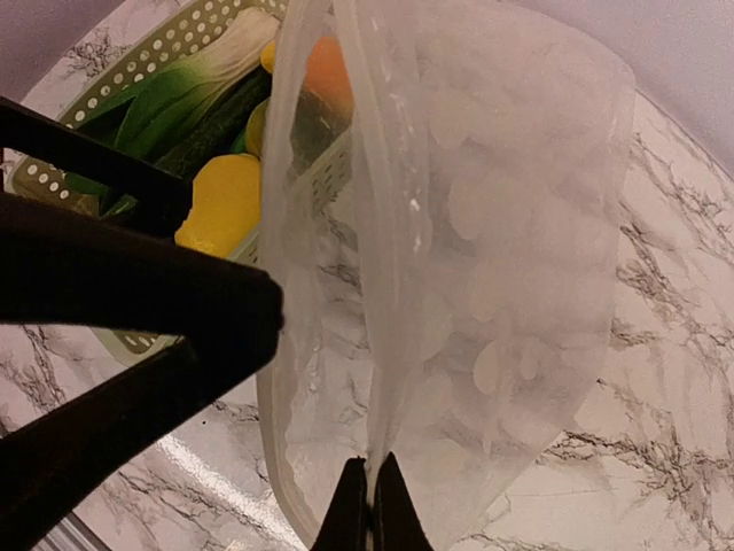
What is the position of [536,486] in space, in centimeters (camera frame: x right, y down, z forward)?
(14.0, 16.7, 25.8)

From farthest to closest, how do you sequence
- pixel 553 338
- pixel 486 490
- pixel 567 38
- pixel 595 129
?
pixel 567 38, pixel 595 129, pixel 553 338, pixel 486 490

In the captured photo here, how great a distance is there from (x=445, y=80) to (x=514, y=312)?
22.1cm

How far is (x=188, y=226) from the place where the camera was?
0.224 metres

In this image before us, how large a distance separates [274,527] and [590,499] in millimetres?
256

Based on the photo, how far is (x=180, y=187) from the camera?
10.9 centimetres

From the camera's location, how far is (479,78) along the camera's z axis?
344mm

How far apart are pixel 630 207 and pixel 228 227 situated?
359 mm

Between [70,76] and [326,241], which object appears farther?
[70,76]

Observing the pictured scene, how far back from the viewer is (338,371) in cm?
27.7

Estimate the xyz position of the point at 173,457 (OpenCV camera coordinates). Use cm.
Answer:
(-14.0, 14.0, 25.7)

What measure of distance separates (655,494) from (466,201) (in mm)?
327

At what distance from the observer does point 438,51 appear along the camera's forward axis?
34.6cm

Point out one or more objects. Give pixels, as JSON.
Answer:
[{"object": "clear dotted zip-top bag", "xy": [506, 230]}]

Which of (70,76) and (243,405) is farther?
(70,76)

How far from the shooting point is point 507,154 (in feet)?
1.065

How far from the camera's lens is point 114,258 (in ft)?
0.127

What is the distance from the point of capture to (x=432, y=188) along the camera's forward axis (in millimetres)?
312
